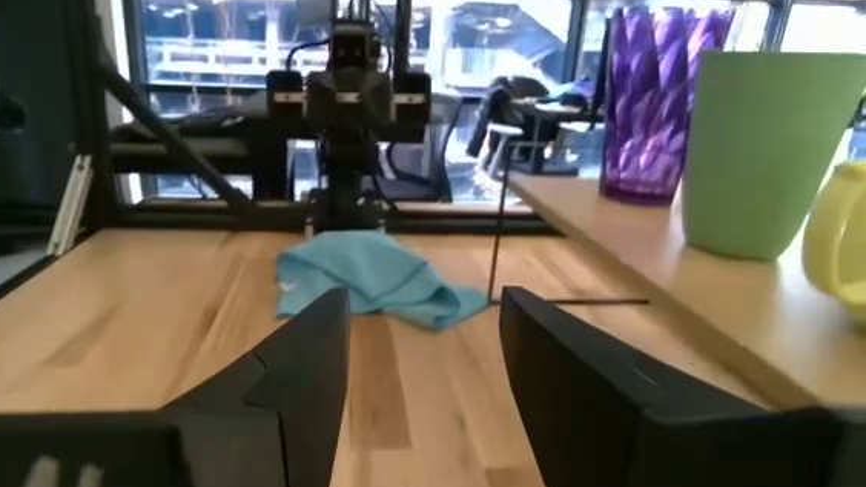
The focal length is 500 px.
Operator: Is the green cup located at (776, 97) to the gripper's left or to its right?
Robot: Right.
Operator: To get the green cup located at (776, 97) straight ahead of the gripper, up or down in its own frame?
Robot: Up.
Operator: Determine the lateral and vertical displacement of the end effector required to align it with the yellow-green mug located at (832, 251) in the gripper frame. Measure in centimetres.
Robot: Right by 17.2 centimetres, down by 2.6 centimetres.
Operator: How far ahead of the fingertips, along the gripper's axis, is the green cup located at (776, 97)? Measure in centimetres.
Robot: 18.1 centimetres.
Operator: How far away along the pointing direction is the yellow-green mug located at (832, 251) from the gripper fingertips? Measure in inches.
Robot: 3.5 inches.
